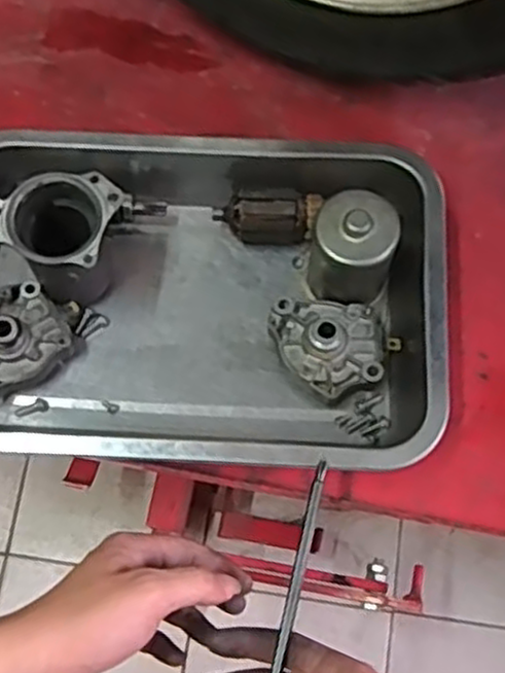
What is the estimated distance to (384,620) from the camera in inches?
29.21

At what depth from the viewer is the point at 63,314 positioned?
0.484m

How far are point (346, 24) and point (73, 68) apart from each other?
0.200 meters

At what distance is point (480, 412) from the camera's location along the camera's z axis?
0.492 meters

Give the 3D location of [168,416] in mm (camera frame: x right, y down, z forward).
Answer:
(-54, 53, 484)

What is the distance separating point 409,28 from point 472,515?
0.976 ft

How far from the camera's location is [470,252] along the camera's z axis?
53.2 centimetres

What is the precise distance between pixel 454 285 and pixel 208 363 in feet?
0.565

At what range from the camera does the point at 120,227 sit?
530mm

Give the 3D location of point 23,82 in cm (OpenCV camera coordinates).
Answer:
(-16.6, -17.8, 57.4)

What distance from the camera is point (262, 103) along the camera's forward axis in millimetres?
574

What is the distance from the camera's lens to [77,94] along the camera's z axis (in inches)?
22.60

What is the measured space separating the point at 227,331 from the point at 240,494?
0.998 ft

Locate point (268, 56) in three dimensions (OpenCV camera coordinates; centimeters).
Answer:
(1.1, -19.7, 58.5)

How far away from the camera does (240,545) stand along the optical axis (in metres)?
0.772

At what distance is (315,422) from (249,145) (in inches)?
7.14

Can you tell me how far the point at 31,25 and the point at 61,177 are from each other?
0.196 metres

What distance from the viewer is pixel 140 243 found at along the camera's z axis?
1.734 ft
